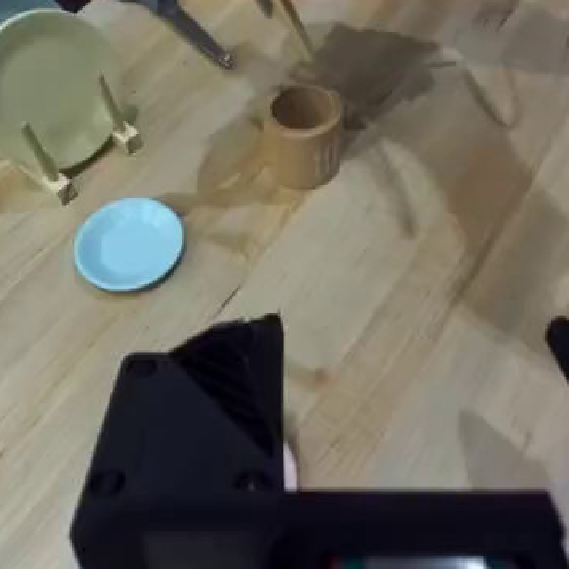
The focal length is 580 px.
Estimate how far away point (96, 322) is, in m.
0.40
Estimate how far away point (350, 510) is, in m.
0.10
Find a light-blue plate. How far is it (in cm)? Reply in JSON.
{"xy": [131, 245], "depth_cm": 43.0}
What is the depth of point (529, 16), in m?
0.54
